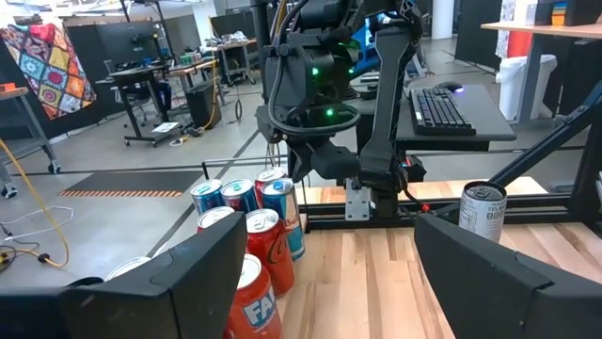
To center on the blue-and-silver beverage can at pixel column 205, row 193, the arm must translate left.
